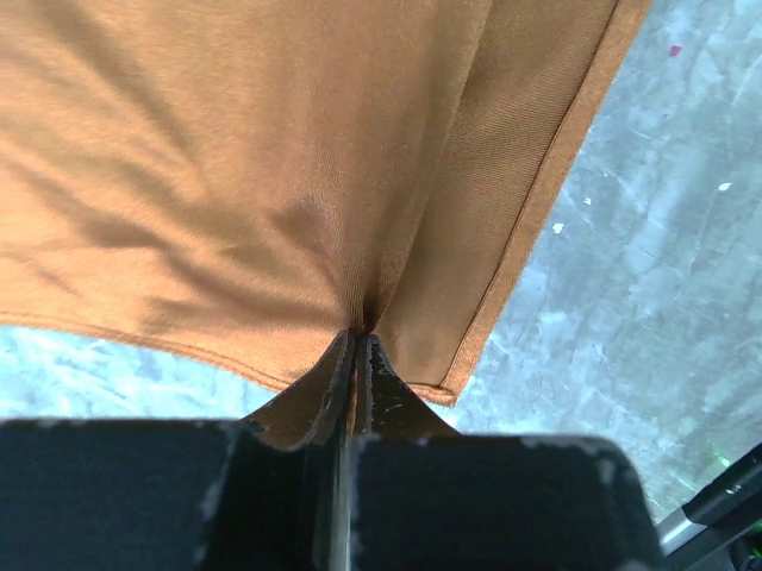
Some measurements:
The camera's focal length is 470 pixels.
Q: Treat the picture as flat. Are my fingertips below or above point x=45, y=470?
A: In the picture, the fingertips are above point x=45, y=470.
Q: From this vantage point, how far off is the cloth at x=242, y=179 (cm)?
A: Close to 14.3 cm.
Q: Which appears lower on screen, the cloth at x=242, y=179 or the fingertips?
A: The fingertips are lower in the photo.
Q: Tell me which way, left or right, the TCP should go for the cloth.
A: For the cloth, it's left.
